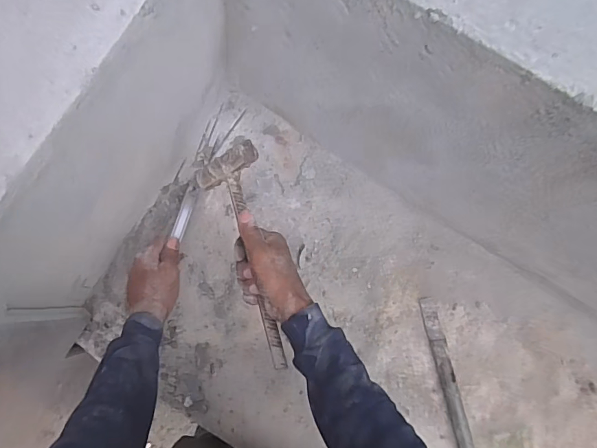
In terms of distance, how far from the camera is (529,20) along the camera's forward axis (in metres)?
0.390

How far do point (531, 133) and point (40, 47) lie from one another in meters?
0.442

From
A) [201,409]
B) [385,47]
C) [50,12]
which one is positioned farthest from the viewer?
[201,409]

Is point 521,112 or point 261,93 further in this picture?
point 261,93

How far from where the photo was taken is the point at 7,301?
1.306 feet

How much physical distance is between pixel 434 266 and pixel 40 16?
2.002 feet

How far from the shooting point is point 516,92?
0.410m

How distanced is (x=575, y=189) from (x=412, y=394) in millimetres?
373

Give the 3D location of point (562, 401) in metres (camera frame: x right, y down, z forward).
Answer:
(0.401, 0.276, 0.712)

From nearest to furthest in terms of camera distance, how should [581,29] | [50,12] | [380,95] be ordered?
1. [50,12]
2. [581,29]
3. [380,95]

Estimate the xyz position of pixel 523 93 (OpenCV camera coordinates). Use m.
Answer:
(0.189, -0.111, 0.407)

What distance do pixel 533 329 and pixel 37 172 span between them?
28.54 inches

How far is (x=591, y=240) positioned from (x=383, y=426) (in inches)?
13.41

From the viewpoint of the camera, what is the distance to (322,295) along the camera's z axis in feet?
2.265

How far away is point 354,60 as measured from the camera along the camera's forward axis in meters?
0.480

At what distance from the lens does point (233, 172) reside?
0.544 m

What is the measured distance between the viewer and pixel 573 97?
38.4cm

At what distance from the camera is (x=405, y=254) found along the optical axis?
2.346 ft

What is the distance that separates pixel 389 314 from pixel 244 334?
0.231 m

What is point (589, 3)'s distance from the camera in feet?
1.312

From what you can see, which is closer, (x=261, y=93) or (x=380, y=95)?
(x=380, y=95)

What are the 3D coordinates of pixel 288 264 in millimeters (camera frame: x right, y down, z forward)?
(-14, 48, 508)

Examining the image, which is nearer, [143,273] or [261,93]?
[143,273]
